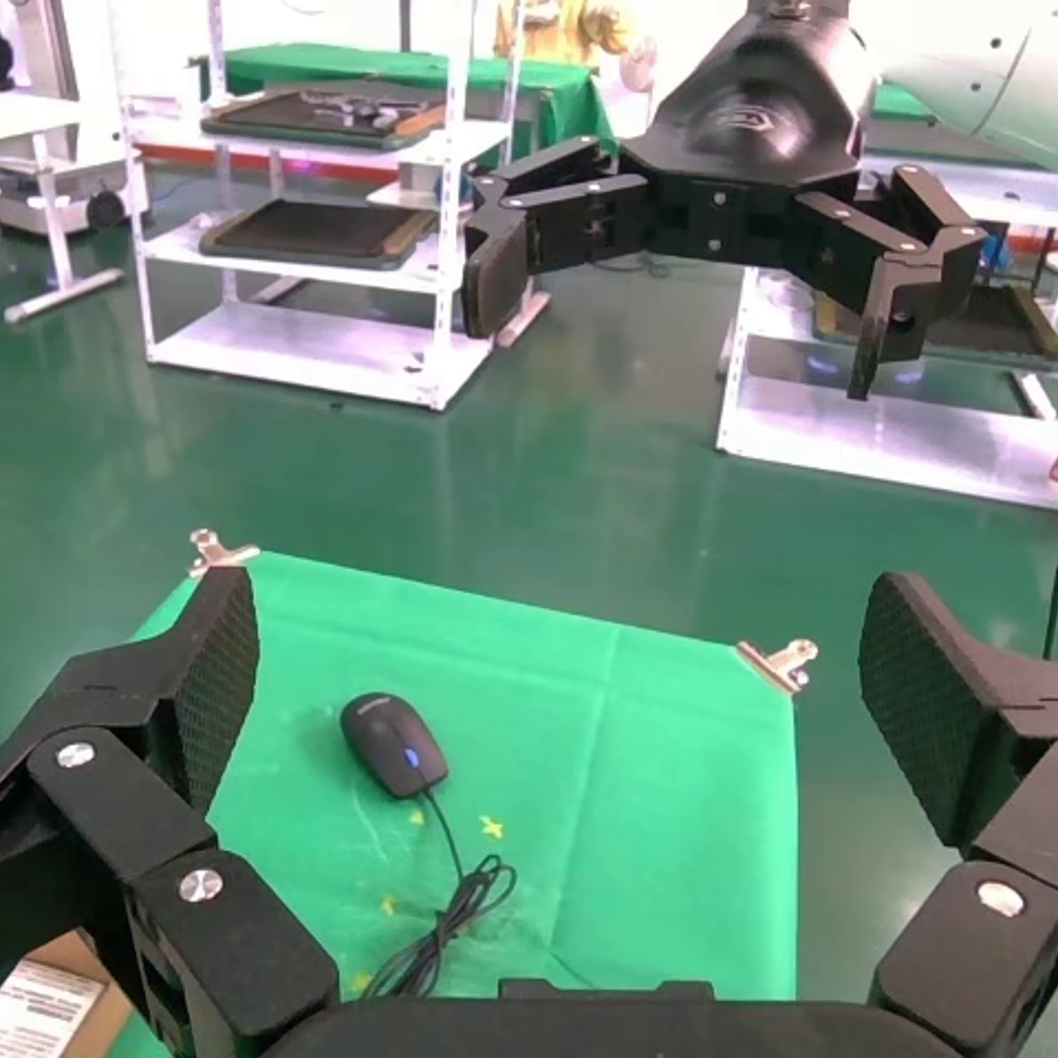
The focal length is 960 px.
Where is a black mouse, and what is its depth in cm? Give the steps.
Position in the image: (384, 728)
Endpoints: (361, 694), (422, 789)
Apparent size = √((422 - 361)² + (789 - 694)²) = 113 px
Physical size ≈ 8.8 cm
Depth = focal length × physical size / apparent size = 960 × 8.8 / 113 = 74.8 cm
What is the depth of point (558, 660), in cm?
84.8
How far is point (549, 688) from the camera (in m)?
0.82
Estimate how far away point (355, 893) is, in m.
0.64
